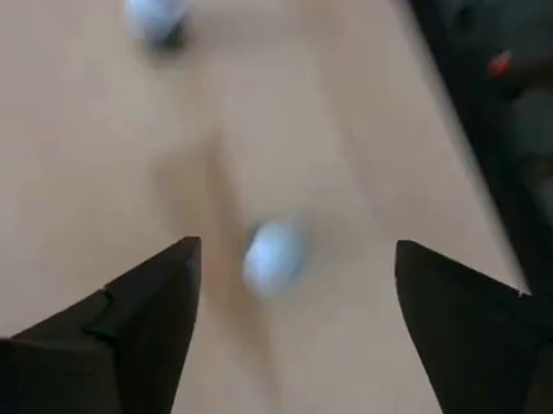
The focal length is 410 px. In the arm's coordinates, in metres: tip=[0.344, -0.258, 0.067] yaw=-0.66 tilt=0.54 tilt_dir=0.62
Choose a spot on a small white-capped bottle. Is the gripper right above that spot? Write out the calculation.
Small white-capped bottle: at (275, 255)
Spot straight below the gripper: (293, 260)
Error right in the picture ≈ -0.005 m
Error up in the picture ≈ 0.001 m
Picture right, in the arm's axes = (cos(yaw), sin(yaw)) = (cos(-0.66), sin(-0.66)) = (0.790, -0.613)
Picture up, in the arm's axes = (-sin(yaw), cos(yaw)) = (0.613, 0.790)
Move = error right × picture right + error up × picture up = -0.005 × (0.790, -0.613) + 0.001 × (0.613, 0.790) = (-0.003, 0.004) m
Goal = tip + move = (0.344, -0.258) + (-0.003, 0.004) = (0.341, -0.254) m
Length of the move = √((-0.003)² + 0.004²) = 0.005 m
Lined up (within 0.02 m)? 0.005 < 0.02, so yes
